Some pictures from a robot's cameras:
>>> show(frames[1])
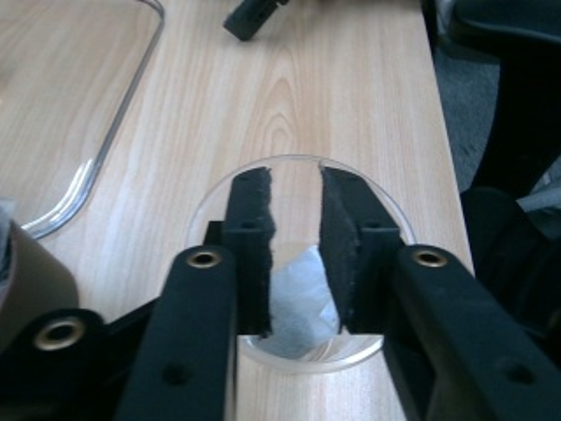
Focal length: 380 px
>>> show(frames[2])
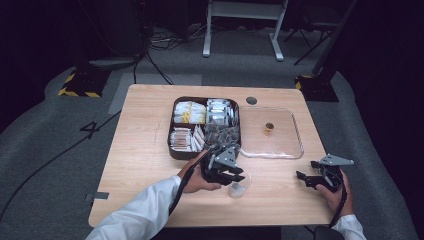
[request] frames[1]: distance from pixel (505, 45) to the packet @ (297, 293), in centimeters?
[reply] 24.9cm
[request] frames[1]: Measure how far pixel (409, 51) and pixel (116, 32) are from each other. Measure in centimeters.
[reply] 24.4cm
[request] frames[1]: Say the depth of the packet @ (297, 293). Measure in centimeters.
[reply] 17.0cm
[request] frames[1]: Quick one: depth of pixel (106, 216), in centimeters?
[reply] 22.5cm
